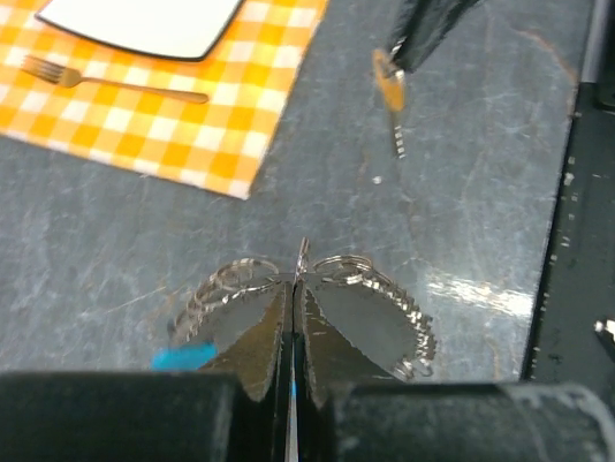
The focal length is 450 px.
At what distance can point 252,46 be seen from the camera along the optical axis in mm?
461

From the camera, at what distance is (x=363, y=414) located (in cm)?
3.2

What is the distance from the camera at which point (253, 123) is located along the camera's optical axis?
43.1 cm

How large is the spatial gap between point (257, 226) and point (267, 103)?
0.402 ft

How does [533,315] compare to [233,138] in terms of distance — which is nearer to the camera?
[533,315]

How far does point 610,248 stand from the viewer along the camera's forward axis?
36.6 cm

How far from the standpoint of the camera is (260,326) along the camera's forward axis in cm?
10.5

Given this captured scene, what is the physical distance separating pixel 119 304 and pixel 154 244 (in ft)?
0.205

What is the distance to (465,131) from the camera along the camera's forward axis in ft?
1.355

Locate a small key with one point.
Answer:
[390, 85]

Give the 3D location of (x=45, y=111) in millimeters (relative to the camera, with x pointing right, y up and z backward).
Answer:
(-278, 127, -471)

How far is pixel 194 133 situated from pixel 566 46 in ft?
1.191

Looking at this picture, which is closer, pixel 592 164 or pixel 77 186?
pixel 592 164

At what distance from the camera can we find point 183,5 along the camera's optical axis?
47.9 cm

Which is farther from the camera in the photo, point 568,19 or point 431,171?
point 568,19

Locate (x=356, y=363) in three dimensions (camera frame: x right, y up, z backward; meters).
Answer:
(0.009, -0.025, -0.084)

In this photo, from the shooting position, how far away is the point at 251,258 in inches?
15.83

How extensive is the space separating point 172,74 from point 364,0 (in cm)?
21.4
